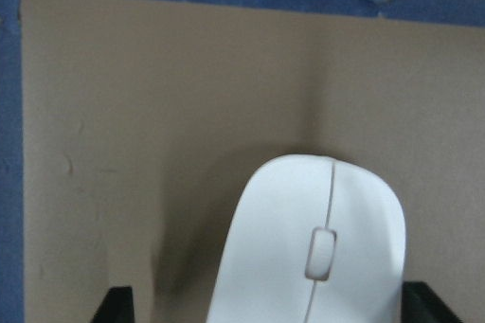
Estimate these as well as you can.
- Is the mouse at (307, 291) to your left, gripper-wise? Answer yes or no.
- No.
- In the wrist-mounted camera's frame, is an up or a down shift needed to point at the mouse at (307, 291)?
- Up.
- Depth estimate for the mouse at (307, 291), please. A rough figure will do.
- Approx. 5 in.
